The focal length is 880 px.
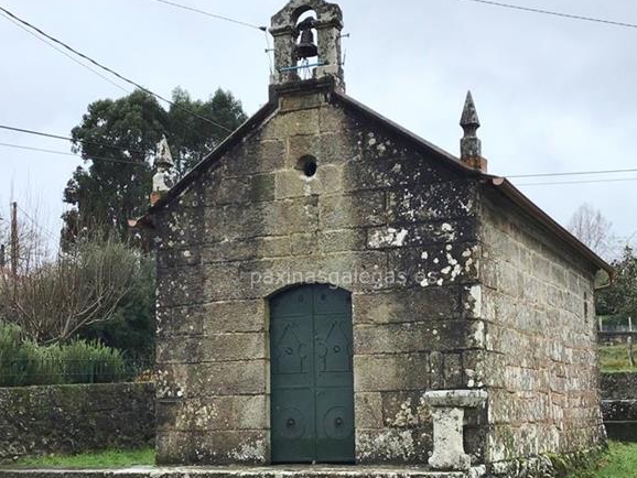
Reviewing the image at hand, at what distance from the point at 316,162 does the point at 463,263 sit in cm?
231

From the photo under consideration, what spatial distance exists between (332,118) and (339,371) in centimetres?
311

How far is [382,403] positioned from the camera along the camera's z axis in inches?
393

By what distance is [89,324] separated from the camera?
25164 mm

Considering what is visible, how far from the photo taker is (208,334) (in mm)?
11096

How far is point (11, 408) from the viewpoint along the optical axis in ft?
40.5

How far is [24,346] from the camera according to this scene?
14206 mm

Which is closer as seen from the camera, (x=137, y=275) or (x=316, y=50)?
(x=316, y=50)

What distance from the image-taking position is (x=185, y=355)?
1120 centimetres

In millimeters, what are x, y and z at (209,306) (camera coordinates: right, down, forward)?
(-1379, 865, 11166)

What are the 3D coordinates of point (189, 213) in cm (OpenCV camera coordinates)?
(-169, -33, 1154)

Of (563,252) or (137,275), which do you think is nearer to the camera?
(563,252)

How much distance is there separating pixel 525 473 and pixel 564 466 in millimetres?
1739

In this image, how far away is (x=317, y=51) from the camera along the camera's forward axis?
1128cm

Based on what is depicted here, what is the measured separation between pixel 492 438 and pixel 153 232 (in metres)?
5.28

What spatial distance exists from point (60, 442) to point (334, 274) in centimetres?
529

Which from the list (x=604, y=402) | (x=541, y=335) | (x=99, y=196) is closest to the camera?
(x=541, y=335)

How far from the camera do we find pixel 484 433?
9.40m

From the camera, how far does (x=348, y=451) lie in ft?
33.7

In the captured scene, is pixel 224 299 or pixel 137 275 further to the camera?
pixel 137 275

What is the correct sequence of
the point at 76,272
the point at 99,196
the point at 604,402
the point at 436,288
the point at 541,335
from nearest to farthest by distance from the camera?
the point at 436,288, the point at 541,335, the point at 604,402, the point at 76,272, the point at 99,196

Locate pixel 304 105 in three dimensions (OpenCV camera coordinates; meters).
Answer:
(-0.17, -1.67, 11.06)

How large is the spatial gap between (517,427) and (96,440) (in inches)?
258
